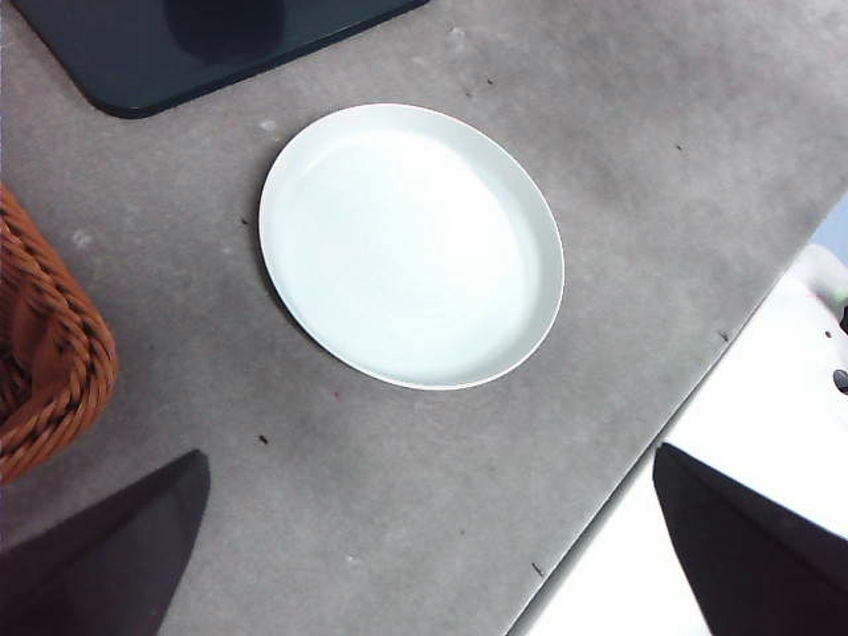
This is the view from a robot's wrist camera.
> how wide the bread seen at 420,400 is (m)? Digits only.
Bread not visible
> Find a plate and give the pixel.
412,244
